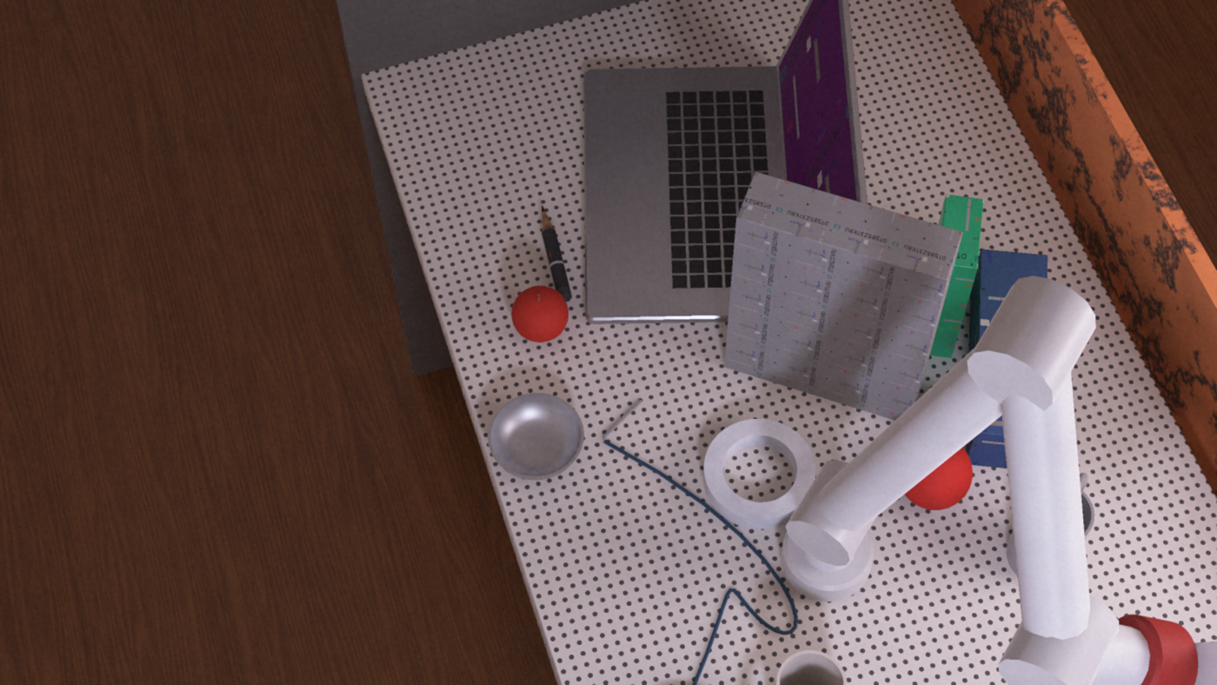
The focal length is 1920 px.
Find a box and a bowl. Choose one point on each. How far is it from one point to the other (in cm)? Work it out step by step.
Box: pixel (835, 295), depth ≈ 183.7 cm
Bowl: pixel (535, 436), depth ≈ 199.1 cm
Gap across the image ≈ 32.6 cm
Depth gap = 199.1 − 183.7 = 15.4 cm
Straight-line distance = √(gap across the image² + depth gap²) = √(32.6² + 15.4²) = 36.1 cm
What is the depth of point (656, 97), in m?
2.197
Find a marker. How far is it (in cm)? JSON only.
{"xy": [555, 257], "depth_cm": 208.6}
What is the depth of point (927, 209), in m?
2.131
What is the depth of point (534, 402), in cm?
199.2
